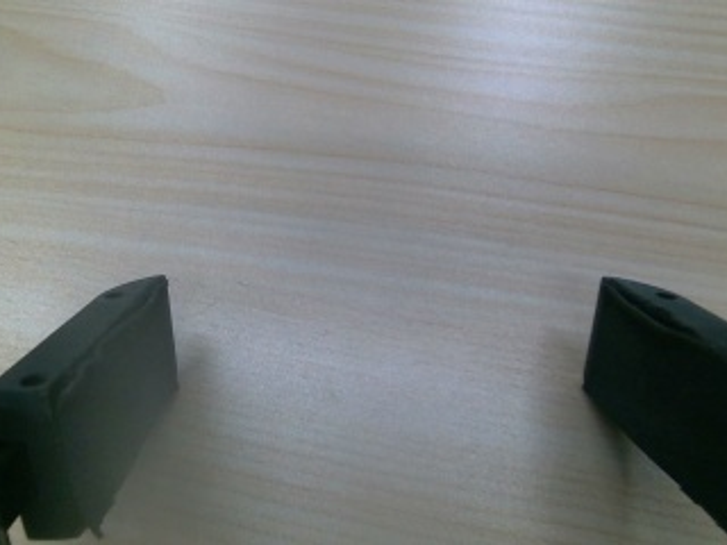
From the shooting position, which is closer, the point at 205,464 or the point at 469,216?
the point at 205,464

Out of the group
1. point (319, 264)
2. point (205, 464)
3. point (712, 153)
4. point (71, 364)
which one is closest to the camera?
point (71, 364)

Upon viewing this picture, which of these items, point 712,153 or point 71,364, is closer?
point 71,364

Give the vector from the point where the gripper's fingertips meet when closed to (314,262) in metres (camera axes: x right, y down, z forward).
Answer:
(-0.014, -0.009, 0.002)

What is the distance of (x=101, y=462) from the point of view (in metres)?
0.065

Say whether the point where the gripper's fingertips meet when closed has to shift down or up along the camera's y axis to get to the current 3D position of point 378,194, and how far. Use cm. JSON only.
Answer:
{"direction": "up", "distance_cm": 2.6}

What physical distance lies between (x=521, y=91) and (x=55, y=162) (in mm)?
129

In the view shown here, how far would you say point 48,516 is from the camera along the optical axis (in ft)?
0.194

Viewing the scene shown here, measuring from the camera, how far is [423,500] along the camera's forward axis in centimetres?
9.2

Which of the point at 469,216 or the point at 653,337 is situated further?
the point at 469,216

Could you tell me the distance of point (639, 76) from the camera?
0.149 metres

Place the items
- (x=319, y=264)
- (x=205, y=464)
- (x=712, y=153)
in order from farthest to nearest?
(x=712, y=153) > (x=319, y=264) > (x=205, y=464)

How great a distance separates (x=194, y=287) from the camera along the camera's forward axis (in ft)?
0.361

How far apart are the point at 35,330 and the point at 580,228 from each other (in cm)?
12.8

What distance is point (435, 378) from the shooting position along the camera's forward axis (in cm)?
10.3

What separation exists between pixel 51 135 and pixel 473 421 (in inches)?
5.11

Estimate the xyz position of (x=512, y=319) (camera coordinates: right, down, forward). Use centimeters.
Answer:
(3.2, 1.0, 11.0)

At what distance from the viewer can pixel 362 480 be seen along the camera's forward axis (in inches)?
3.67

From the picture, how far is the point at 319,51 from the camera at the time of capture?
0.149m

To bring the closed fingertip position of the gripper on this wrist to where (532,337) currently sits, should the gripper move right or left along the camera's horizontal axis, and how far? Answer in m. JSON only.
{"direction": "right", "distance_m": 0.034}

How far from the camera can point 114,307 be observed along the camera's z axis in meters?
0.074

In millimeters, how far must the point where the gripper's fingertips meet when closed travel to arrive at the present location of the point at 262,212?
35

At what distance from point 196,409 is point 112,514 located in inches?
0.91

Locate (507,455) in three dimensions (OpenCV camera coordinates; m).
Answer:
(0.028, 0.035, 0.097)

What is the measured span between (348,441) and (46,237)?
3.40 inches

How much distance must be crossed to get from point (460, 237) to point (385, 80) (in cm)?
5.6

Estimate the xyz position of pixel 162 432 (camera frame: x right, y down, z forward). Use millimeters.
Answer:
(-40, 32, 95)
